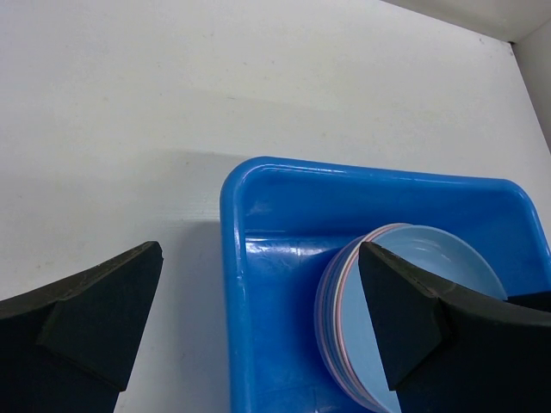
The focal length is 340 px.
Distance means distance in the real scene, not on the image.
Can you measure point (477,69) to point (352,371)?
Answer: 67.5 cm.
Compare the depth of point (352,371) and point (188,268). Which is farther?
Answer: Point (188,268).
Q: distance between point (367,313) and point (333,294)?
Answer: 7.0 cm.
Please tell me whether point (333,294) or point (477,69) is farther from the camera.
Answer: Point (477,69).
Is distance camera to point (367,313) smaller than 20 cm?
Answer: No.
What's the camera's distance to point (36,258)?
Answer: 30.7 cm.
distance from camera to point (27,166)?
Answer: 32.6 cm.
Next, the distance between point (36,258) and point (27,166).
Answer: 9.2 cm.
